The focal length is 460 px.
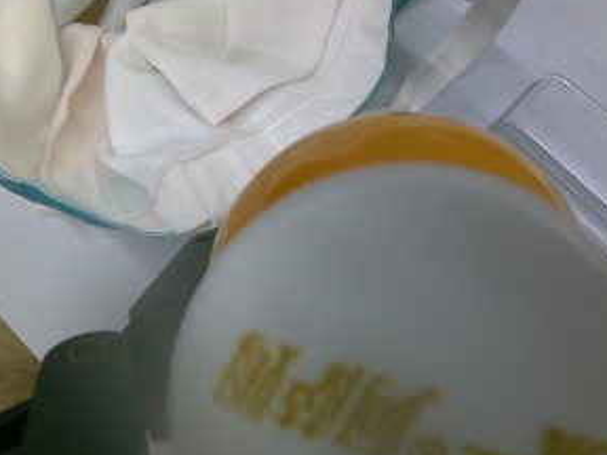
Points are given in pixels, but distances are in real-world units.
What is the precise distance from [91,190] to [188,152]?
0.263 feet

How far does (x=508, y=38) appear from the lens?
0.28 metres

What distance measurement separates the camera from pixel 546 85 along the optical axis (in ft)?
0.92

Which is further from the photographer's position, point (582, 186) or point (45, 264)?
point (45, 264)

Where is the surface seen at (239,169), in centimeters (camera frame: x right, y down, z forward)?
(-2.8, -2.5, 20.4)

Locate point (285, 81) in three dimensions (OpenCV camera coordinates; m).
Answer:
(-0.008, -0.073, 0.228)

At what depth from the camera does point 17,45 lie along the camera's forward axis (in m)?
0.26

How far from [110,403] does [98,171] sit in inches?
7.37

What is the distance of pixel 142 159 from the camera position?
0.685 ft

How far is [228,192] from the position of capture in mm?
198

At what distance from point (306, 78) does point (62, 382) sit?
19.4 centimetres

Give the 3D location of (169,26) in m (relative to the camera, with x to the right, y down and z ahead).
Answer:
(-0.069, -0.105, 0.243)

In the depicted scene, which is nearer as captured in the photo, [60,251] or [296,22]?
[296,22]

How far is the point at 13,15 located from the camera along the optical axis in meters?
0.27

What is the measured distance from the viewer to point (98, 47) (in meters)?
0.27

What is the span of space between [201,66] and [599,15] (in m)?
0.25

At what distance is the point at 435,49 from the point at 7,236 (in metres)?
0.33

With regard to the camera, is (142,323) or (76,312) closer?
(142,323)

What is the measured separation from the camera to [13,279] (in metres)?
0.34

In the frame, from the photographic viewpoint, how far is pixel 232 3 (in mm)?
237

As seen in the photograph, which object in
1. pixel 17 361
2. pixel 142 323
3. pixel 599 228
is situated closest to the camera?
pixel 142 323

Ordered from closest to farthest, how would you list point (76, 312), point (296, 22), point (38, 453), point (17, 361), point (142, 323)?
point (38, 453) < point (142, 323) < point (296, 22) < point (76, 312) < point (17, 361)

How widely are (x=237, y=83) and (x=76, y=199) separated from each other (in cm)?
10.9
